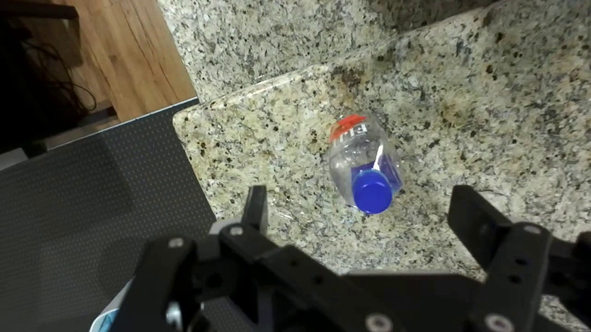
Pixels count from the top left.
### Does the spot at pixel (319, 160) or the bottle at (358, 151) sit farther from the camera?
spot at pixel (319, 160)

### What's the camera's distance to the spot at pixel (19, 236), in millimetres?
1723

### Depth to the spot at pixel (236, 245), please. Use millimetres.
107

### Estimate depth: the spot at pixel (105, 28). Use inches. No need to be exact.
52

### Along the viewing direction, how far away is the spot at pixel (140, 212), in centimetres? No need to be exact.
161

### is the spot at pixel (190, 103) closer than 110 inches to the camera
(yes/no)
yes

